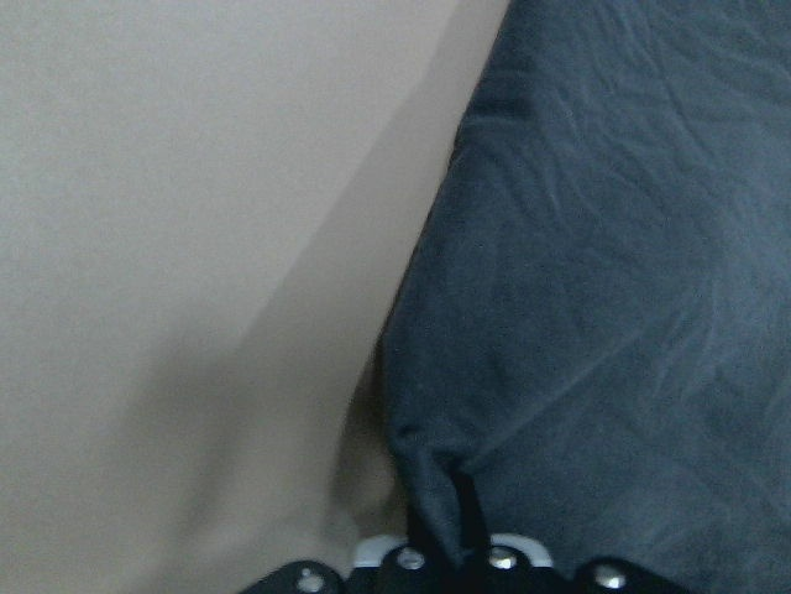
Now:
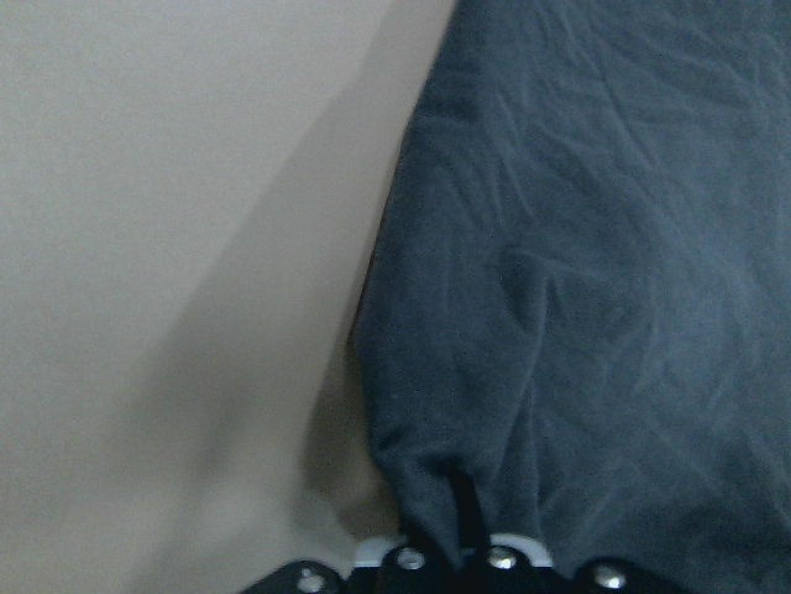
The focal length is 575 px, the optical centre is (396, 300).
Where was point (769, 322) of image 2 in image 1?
out of view
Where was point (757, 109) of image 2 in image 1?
out of view
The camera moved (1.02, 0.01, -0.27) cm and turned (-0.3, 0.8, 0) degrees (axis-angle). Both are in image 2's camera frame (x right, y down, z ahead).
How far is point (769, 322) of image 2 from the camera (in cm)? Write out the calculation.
Same point in image 1: out of view, so can't triangulate
Depth by eye ≈ 24.5 cm
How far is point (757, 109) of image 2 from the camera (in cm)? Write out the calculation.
Same point in image 1: out of view, so can't triangulate
Depth by eye ≈ 27.0 cm
